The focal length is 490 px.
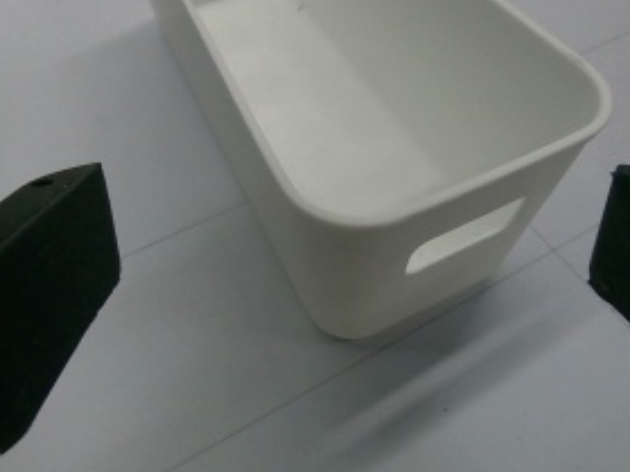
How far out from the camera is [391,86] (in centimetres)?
25.0

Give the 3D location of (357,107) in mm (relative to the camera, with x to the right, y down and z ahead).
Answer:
(23, -69, 262)

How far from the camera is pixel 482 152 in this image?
19.8 cm

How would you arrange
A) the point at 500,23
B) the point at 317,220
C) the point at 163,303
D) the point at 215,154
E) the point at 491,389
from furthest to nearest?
1. the point at 215,154
2. the point at 163,303
3. the point at 491,389
4. the point at 500,23
5. the point at 317,220

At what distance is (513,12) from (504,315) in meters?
0.11

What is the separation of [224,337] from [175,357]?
0.82 inches

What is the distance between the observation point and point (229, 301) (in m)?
0.21

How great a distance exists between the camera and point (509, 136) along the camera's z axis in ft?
0.58

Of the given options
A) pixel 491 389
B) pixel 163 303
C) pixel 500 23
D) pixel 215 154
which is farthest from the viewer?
pixel 215 154

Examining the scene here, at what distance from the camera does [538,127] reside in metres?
0.16

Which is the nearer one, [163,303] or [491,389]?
[491,389]

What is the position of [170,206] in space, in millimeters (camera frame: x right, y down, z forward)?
(-70, -14, 238)

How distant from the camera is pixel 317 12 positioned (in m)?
0.29

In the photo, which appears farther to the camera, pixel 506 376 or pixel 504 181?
pixel 506 376

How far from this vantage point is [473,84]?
18.6cm

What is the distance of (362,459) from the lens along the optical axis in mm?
174

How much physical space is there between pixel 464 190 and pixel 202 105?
0.18m

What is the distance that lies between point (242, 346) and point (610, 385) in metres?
0.14

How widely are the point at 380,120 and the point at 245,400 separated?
15.3 cm

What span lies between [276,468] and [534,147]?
14.3 centimetres

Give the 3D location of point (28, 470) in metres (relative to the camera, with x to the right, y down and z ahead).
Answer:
(-0.103, 0.084, 0.179)

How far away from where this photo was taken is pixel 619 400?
180mm

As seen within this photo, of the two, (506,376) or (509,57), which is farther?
(506,376)
